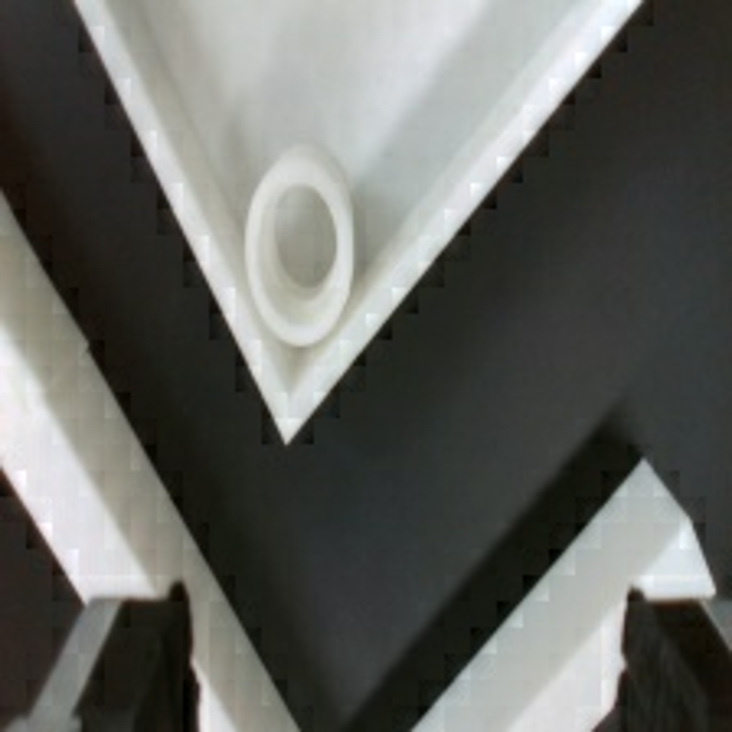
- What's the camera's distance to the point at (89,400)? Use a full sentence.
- The z-distance from the camera to the point at (89,400) is 17.6 cm.
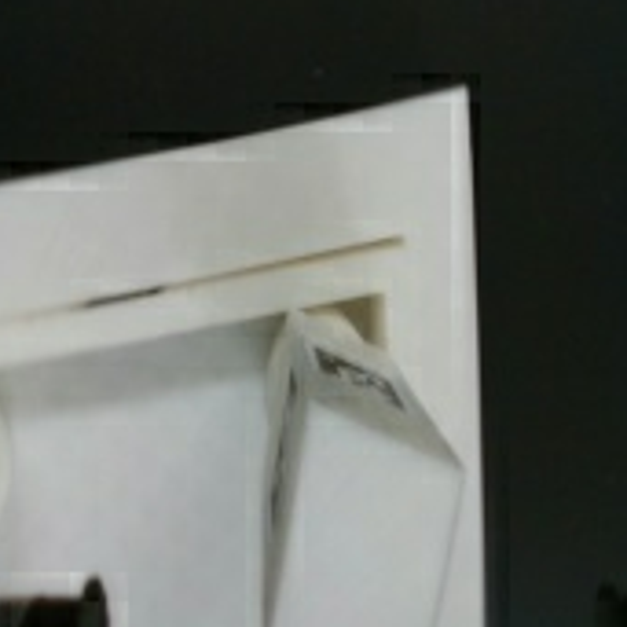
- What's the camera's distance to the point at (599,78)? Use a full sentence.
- The z-distance from the camera to the point at (599,78) is 19.8 cm.
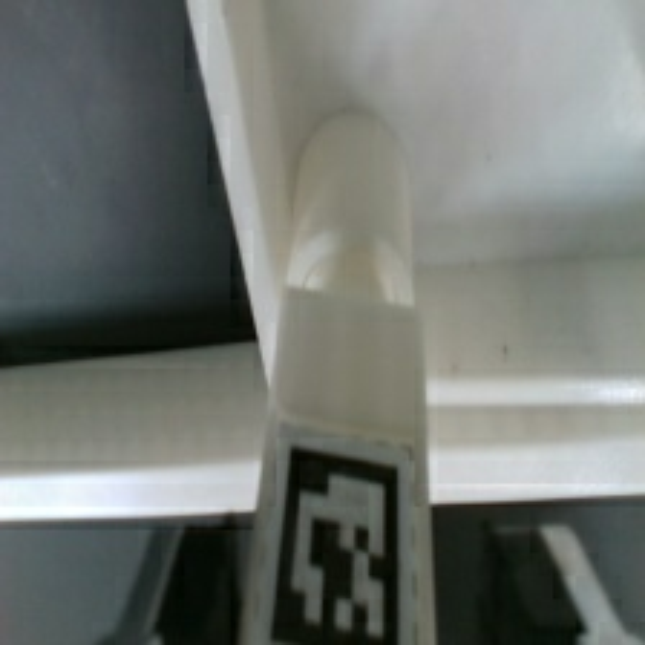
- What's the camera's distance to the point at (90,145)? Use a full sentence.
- The z-distance from the camera to the point at (90,145) is 13.7 cm.
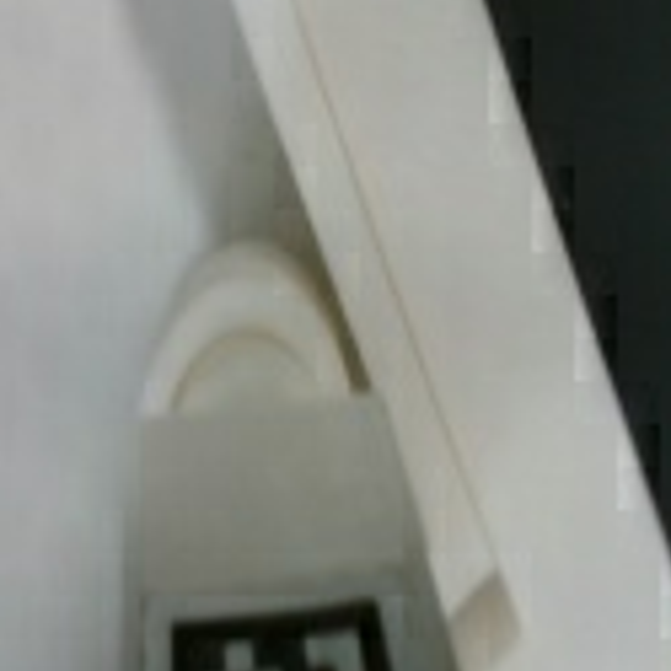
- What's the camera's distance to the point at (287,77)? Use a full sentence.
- The z-distance from the camera to the point at (287,77) is 11.6 cm.
